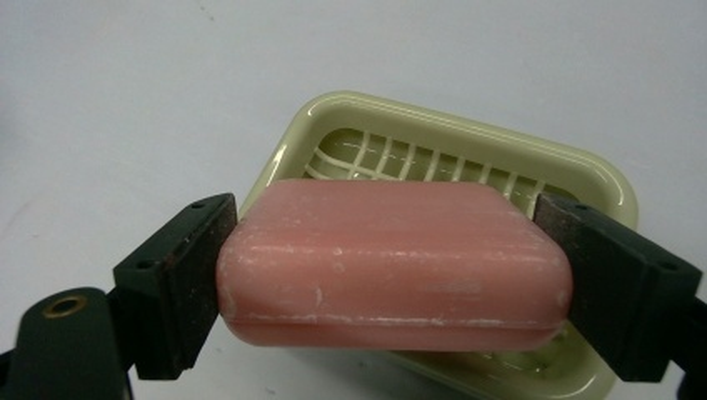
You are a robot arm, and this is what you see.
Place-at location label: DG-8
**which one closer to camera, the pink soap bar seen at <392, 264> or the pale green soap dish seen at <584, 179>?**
The pink soap bar

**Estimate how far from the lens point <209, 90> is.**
20.0 cm

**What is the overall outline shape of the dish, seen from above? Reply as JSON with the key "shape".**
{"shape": "rounded rectangle"}

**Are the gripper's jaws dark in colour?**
Yes, they are.

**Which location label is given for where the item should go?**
DG-8

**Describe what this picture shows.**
A gripper with dark jaws holds a pink bar of soap above a pale green soap dish on a white surface.

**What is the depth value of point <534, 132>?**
16.6 cm

